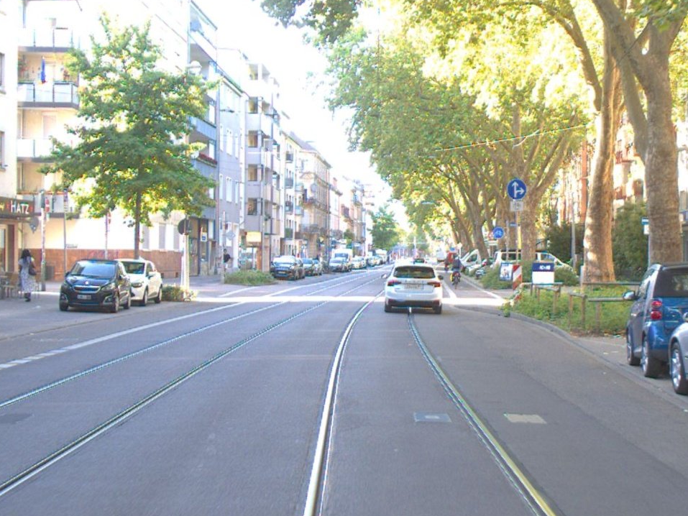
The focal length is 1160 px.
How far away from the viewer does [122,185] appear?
4467cm

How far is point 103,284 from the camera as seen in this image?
34033 mm

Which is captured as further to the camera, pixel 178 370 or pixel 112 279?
pixel 112 279

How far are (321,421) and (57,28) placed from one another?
55.9 metres

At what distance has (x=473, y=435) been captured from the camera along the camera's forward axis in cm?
1021

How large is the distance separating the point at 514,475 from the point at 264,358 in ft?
33.1

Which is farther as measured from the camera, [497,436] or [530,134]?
[530,134]

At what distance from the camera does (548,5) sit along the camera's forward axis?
3650 cm

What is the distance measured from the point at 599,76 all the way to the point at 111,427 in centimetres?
3715

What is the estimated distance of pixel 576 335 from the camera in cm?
2460

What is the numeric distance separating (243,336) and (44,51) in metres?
42.8

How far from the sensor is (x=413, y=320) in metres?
29.7

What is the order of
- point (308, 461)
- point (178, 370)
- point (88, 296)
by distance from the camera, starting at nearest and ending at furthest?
point (308, 461) → point (178, 370) → point (88, 296)

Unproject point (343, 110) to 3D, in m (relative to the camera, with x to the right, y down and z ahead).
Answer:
(-0.01, -8.93, 73.83)

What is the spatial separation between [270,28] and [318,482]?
2005 cm

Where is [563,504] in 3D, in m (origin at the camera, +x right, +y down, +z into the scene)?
(1.41, 1.51, 7.38)

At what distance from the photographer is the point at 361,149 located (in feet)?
248

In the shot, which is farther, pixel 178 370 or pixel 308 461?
pixel 178 370

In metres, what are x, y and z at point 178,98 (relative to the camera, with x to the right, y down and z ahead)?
(-6.51, -6.02, 46.35)

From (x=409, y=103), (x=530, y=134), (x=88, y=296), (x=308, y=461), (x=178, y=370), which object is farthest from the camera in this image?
(x=530, y=134)

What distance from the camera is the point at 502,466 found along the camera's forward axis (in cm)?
870

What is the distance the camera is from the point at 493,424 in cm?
1090

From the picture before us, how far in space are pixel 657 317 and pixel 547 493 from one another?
8784 millimetres
